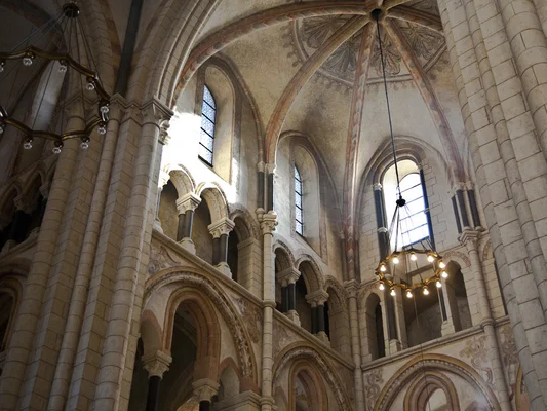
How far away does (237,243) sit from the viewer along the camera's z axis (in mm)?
17168

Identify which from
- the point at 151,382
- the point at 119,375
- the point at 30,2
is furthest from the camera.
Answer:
the point at 30,2

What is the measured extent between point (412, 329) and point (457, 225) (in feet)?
9.95

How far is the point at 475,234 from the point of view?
1743cm

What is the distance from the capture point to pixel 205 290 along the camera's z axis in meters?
14.5

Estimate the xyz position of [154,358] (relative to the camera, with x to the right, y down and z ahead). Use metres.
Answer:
(-2.07, 2.65, 12.60)

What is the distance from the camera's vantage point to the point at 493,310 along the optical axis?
16238 millimetres

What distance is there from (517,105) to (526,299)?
6.20 feet

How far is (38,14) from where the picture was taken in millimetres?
16582

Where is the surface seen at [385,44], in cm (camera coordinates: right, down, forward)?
(303, -435, 1951)

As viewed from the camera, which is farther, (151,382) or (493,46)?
(151,382)

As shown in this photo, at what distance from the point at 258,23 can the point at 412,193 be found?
6.67 m

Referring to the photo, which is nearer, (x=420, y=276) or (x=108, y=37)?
(x=108, y=37)

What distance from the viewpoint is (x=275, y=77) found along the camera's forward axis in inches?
758

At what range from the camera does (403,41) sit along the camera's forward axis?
18866mm

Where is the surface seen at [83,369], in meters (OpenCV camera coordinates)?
(-2.64, 2.27, 10.06)

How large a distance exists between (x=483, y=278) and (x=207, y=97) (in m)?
8.15

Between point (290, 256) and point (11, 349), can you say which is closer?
point (11, 349)

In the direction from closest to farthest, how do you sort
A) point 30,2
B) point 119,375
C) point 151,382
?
point 119,375
point 151,382
point 30,2

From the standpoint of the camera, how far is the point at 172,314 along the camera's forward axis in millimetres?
13469

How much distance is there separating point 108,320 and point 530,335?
6498mm

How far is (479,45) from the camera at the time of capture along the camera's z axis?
25.4 feet

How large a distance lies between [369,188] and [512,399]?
25.7 feet
